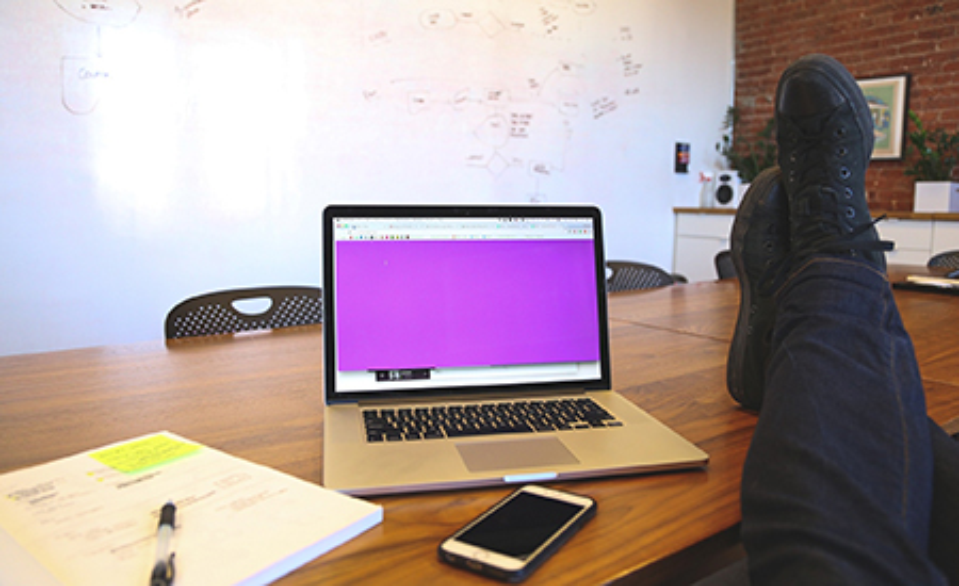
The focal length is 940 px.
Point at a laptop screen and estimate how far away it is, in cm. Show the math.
Position in the image: (463, 299)
Opposite edges: (324, 303), (604, 295)
Size in the image = sqrt((604 - 324)**2 + (303 - 295)**2) = 280 px
Actual size ~ 30.8 cm
Depth = focal length * actual size / size in the image = 940 * 30.8 / 280 = 103.4 cm
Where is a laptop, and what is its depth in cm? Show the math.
Position in the image: (476, 350)
Opposite edges: (322, 269), (702, 465)
Size in the image = sqrt((702 - 322)**2 + (465 - 269)**2) = 428 px
Actual size ~ 46.3 cm
Depth = focal length * actual size / size in the image = 940 * 46.3 / 428 = 101.7 cm
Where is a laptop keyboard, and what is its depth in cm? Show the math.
Position in the image: (484, 418)
Opposite edges: (365, 425), (621, 422)
Size in the image = sqrt((621 - 365)**2 + (425 - 422)**2) = 256 px
Actual size ~ 25.8 cm
Depth = focal length * actual size / size in the image = 940 * 25.8 / 256 = 94.7 cm
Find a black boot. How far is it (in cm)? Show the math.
Position in the image: (825, 160)
Opposite edges: (810, 56), (842, 254)
Size in the image = sqrt((842 - 810)**2 + (254 - 56)**2) = 201 px
Actual size ~ 24.4 cm
Depth = focal length * actual size / size in the image = 940 * 24.4 / 201 = 114.1 cm
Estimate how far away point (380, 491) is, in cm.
80.9
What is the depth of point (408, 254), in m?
1.039
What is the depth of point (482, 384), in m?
1.022
